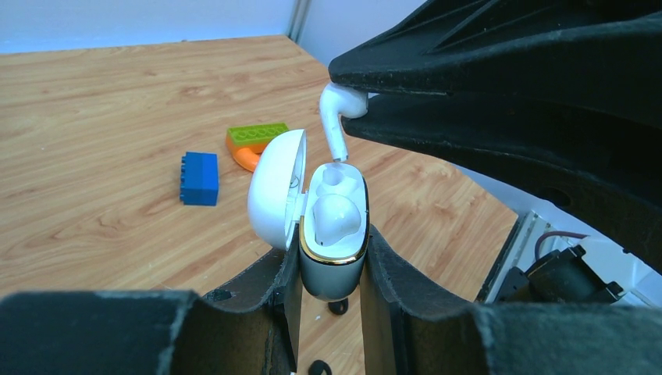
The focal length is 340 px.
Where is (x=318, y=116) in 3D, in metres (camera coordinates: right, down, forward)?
(-0.037, -0.146, 0.661)

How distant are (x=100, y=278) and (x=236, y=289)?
12.80 inches

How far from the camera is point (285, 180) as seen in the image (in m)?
0.101

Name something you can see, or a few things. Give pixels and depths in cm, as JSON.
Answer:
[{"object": "open charging case", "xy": [332, 269], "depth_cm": 10.1}]

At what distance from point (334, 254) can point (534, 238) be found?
66.6 centimetres

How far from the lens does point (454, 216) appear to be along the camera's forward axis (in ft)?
1.955

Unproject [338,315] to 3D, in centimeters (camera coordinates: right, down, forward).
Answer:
(0.1, 14.3, 38.7)

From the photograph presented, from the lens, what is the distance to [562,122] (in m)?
0.097

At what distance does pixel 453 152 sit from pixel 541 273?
1.211ft

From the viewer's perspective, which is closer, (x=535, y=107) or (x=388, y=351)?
(x=388, y=351)

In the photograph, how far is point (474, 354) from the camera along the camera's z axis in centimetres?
3.8

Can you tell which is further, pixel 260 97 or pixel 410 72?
pixel 260 97

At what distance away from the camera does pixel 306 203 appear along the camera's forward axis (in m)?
0.114

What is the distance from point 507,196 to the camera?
2.365 ft

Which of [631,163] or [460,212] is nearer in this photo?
[631,163]

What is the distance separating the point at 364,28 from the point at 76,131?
61.3 centimetres

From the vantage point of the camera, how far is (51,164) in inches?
15.14

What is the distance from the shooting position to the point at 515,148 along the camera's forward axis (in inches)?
3.87
